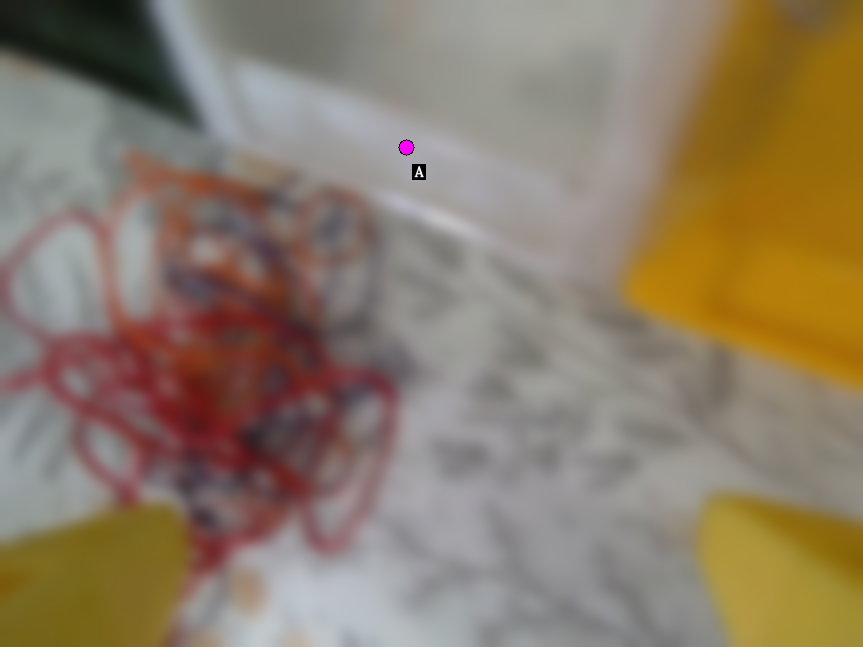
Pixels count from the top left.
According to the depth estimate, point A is 12.6 centimeters from the camera.
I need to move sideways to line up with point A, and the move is 0.8 centimeters left.
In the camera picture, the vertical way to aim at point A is up.
